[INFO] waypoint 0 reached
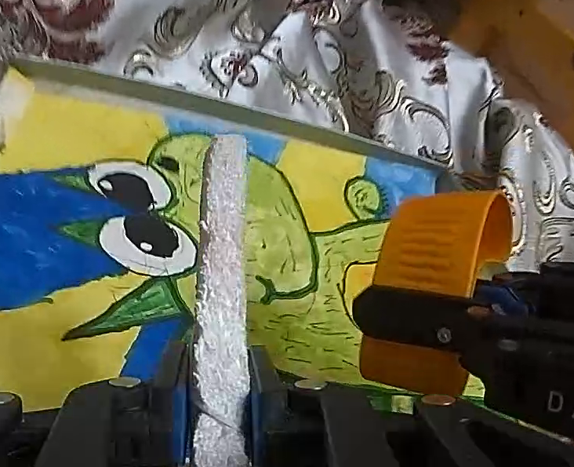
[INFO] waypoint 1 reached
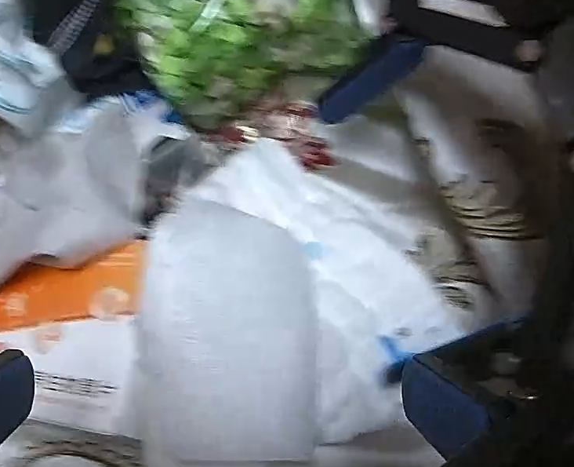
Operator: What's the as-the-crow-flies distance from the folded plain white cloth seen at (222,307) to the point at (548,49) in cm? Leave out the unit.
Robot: 13
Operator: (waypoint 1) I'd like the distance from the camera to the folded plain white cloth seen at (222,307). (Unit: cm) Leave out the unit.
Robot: 18
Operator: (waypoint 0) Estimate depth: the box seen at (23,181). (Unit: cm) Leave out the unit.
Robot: 30
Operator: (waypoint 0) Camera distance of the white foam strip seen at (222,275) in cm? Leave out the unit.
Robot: 14
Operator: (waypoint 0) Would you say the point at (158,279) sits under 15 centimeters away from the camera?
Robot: nope
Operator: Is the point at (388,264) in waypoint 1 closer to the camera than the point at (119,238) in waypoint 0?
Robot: yep
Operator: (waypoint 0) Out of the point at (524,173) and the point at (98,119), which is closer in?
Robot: point at (98,119)
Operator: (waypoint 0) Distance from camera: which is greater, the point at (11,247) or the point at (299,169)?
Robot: point at (299,169)
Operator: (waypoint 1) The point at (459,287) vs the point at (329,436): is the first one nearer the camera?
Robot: nope
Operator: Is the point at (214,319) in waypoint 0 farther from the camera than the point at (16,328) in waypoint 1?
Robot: nope
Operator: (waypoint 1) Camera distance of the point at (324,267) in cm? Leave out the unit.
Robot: 23
